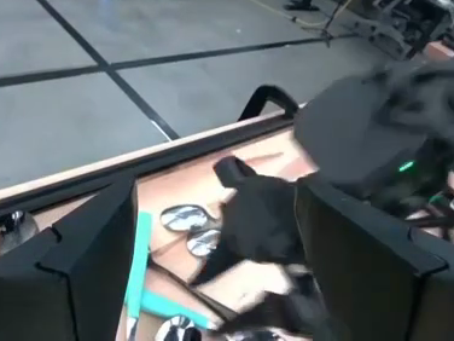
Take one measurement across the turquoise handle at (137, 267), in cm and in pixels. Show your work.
Actual span: about 10.4 cm
Endpoints: (130, 315), (147, 213)
Span in the image = sqrt((147 - 130)^2 + (315 - 213)^2) = 103 px
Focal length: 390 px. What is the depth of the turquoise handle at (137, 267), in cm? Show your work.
Depth = focal length * actual span / span in the image = 390 * 10.4 / 103 = 39.4 cm
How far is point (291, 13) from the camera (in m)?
4.352
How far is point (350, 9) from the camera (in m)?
4.676
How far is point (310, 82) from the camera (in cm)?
309.0
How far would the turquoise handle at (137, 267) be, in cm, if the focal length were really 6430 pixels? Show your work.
Depth = focal length * actual span / span in the image = 6430 * 10.4 / 103 = 649.2 cm
